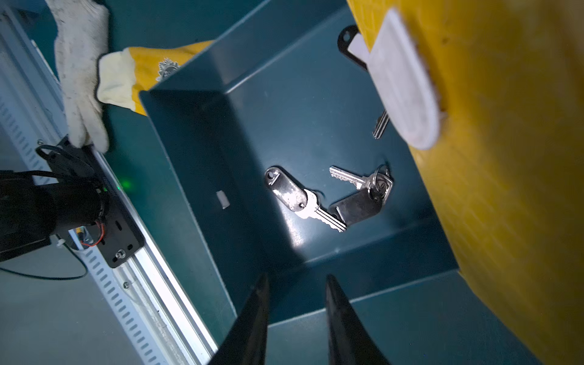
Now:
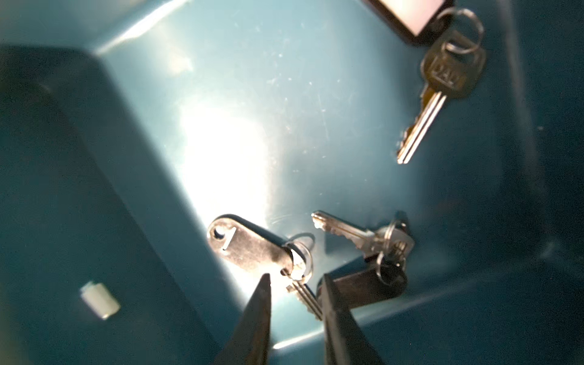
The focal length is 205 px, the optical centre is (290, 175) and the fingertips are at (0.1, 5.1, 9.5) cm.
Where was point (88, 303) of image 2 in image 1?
[218, 199]
